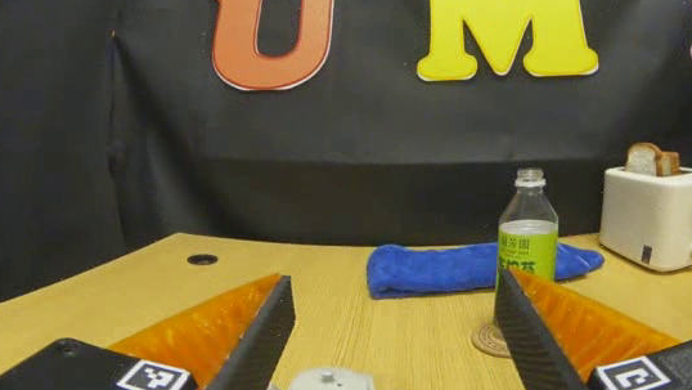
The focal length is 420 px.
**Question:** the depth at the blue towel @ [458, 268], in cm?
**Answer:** 58.4 cm

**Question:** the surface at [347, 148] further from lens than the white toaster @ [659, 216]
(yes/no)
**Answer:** yes

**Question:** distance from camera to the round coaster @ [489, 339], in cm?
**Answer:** 40.8 cm

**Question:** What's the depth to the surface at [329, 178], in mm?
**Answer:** 786 mm

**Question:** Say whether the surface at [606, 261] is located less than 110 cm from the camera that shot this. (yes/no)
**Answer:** yes

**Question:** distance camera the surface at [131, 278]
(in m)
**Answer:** 0.587 m

